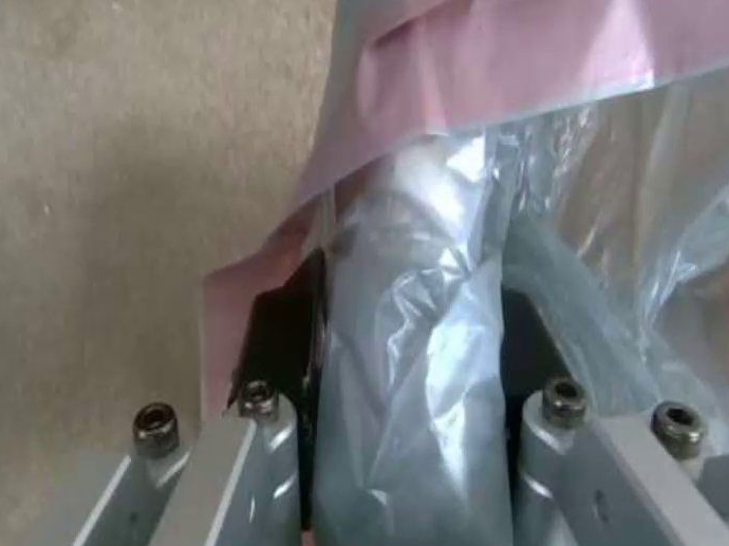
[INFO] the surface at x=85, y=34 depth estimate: 34.5 centimeters
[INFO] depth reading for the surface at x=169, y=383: 32.4 centimeters
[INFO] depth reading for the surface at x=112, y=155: 33.6 centimeters
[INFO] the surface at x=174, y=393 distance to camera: 32.5 centimeters
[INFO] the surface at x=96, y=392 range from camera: 30.9 centimeters
